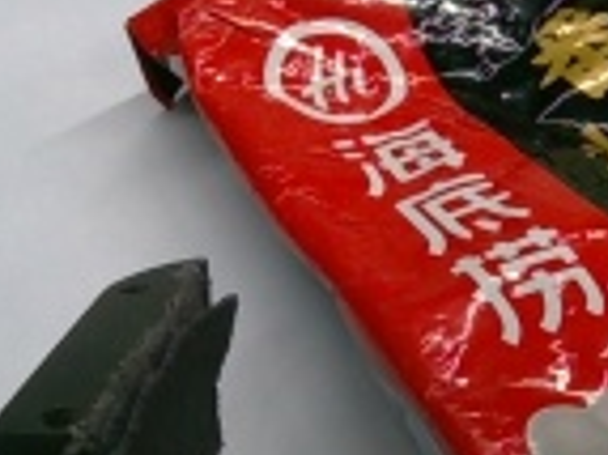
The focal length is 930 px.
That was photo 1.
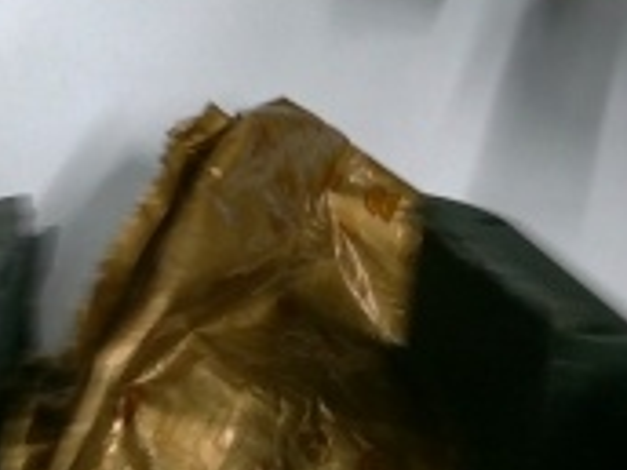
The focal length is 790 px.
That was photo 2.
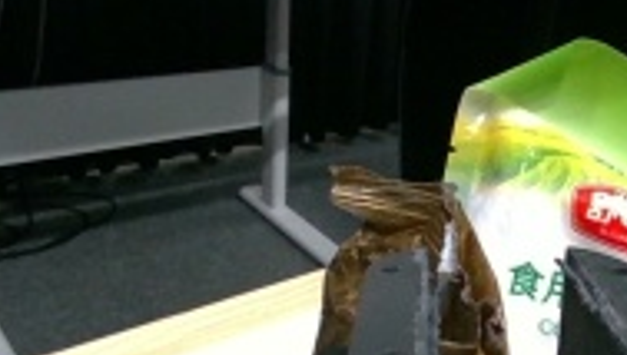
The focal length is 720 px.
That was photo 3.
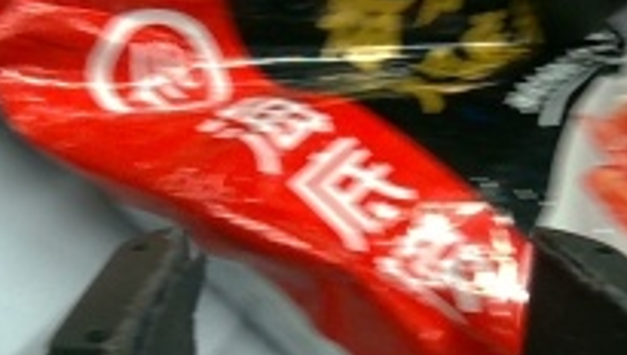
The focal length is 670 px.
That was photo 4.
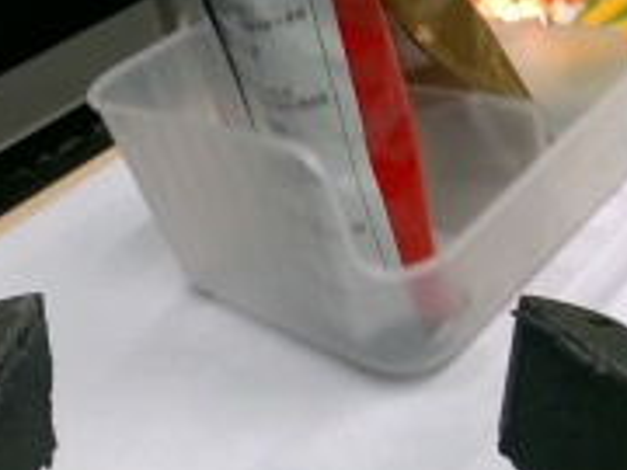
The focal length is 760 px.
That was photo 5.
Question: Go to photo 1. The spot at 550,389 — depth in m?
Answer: The depth is 0.115 m.

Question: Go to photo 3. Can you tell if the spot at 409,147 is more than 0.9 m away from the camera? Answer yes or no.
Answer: Yes

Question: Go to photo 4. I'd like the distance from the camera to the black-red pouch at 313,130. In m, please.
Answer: 0.127 m or so.

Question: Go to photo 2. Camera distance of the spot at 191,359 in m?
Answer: 0.079 m, roughly.

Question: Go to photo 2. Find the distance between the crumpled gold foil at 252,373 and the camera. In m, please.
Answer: 0.081 m or so.

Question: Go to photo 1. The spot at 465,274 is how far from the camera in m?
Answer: Maybe 0.131 m.

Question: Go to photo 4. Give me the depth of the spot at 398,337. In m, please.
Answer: Roughly 0.107 m.

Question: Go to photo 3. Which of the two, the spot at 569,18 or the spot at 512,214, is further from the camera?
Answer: The spot at 569,18 is more distant.

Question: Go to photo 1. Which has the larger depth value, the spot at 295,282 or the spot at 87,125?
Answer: The spot at 87,125, it's more distant.

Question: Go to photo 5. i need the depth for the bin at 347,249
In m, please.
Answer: It's roughly 0.214 m from the lens.

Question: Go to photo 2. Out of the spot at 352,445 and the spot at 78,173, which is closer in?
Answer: The spot at 352,445 is nearer the lens.

